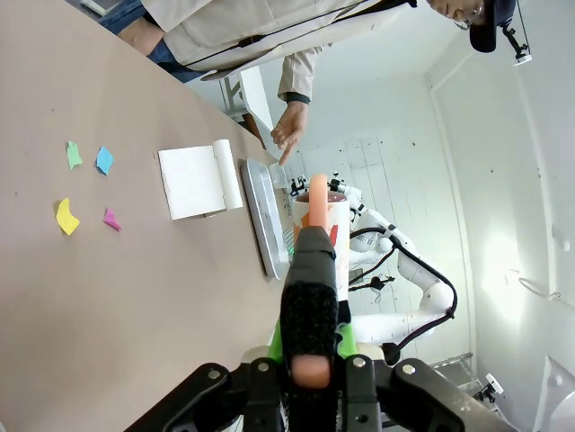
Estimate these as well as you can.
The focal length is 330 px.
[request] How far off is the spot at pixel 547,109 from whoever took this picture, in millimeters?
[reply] 1588 mm
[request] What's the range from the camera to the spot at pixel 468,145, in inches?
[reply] 118.7 in
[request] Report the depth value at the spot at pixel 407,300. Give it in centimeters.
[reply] 372.8 cm
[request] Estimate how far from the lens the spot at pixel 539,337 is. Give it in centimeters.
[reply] 204.5 cm
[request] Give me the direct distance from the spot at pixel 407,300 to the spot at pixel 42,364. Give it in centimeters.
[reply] 401.0 cm
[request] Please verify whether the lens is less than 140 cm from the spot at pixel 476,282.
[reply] no
